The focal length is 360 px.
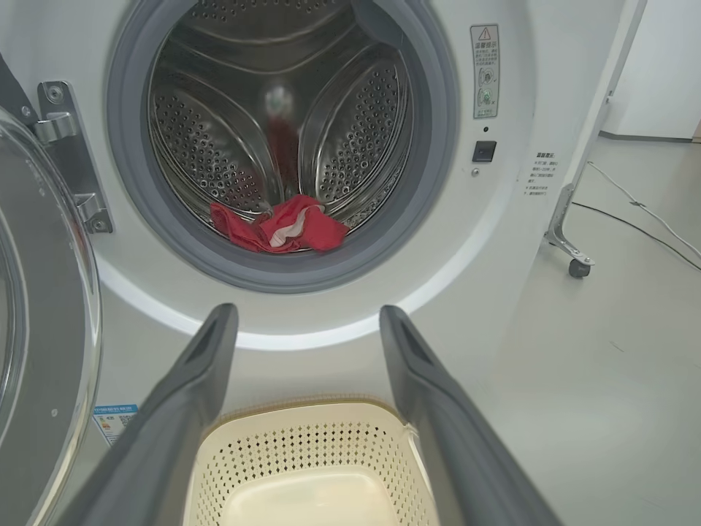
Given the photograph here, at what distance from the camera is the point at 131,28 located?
0.245 metres

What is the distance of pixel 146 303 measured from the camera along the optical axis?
0.360 m

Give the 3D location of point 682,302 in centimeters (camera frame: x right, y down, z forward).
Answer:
(86.7, 10.2, 98.5)

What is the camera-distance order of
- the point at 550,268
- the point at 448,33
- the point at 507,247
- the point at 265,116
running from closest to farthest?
the point at 448,33 → the point at 507,247 → the point at 265,116 → the point at 550,268

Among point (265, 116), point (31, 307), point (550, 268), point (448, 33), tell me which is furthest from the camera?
point (550, 268)

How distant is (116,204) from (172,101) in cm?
33.8

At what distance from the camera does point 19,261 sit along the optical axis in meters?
0.202

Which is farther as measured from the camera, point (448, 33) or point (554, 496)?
point (554, 496)

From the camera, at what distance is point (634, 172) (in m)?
2.023

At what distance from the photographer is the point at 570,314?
904 millimetres

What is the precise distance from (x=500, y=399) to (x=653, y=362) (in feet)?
1.277

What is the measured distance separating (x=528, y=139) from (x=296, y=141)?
1.303ft

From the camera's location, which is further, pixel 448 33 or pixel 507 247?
pixel 507 247

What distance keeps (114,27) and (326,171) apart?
1.309ft

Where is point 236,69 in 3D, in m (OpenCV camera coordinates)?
(-0.186, -0.318, 0.559)

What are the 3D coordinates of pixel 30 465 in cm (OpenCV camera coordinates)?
(-21.5, 13.8, 21.2)

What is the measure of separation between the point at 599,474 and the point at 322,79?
735 millimetres

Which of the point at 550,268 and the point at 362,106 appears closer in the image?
the point at 362,106

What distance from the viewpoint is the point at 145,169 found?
30.0 centimetres

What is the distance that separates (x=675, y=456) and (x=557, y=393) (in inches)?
7.21

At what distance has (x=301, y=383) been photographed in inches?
18.02

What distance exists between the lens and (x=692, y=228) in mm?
1434

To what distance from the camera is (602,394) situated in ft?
2.297
